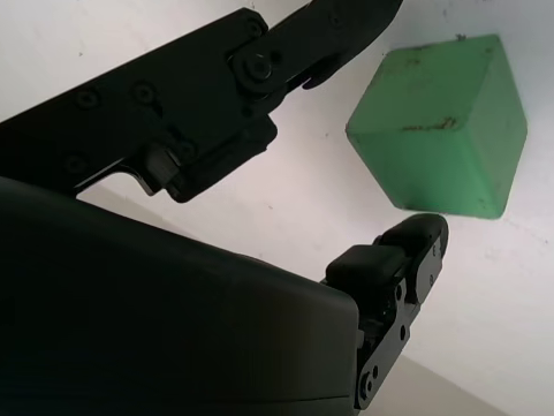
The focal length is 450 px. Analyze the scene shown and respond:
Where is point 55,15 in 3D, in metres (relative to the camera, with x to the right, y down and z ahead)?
(-0.156, -0.137, 0.328)

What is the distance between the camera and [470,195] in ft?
0.534

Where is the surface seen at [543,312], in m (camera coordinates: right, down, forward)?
(0.198, 0.079, 0.323)

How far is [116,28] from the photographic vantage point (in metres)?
0.295

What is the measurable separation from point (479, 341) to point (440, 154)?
0.361m

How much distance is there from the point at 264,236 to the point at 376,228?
0.189m

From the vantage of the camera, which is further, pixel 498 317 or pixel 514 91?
pixel 498 317

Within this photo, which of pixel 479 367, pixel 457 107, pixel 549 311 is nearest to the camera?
pixel 457 107

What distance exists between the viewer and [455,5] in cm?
15.5

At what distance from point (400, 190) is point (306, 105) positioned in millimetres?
97

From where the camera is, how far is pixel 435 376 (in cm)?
64.5

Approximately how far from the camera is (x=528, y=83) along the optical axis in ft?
0.541

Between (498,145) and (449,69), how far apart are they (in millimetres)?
33

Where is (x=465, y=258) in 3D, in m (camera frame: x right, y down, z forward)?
(0.135, 0.036, 0.314)

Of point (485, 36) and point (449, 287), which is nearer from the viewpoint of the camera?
point (485, 36)

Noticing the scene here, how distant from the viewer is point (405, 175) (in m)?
0.175

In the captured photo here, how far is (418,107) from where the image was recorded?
156 mm

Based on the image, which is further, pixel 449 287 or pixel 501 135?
pixel 449 287

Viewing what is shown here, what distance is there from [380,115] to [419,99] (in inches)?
0.62

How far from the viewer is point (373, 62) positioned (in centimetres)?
20.1

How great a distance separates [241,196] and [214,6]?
0.773 ft

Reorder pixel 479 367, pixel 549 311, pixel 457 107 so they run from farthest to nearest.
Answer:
pixel 479 367, pixel 549 311, pixel 457 107

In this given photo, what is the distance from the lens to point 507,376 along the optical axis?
1.619 feet
